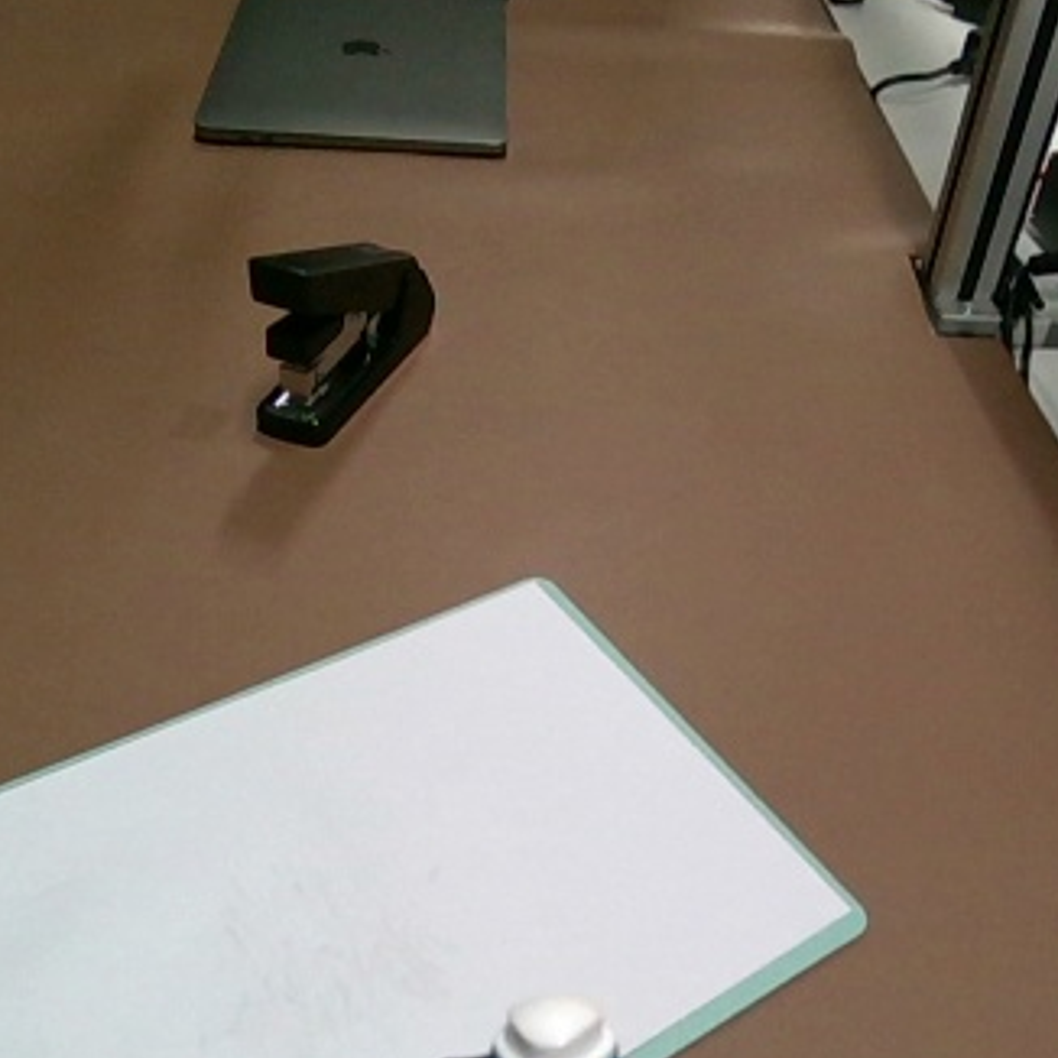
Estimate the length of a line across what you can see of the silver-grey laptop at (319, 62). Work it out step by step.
Actual span: about 20.9 cm
Edges: (218, 58), (503, 71)
Span in the image = sqrt((503 - 218)^2 + (71 - 58)^2) = 285 px
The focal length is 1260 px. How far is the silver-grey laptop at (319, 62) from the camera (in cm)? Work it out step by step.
Distance = focal length * actual span / span in the image = 1260 * 20.9 / 285 = 92.4 cm
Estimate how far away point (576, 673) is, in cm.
53.2
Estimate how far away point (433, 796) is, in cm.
47.7
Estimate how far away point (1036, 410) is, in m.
0.718
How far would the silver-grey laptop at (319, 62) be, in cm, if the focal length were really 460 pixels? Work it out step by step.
Distance = focal length * actual span / span in the image = 460 * 20.9 / 285 = 33.7 cm
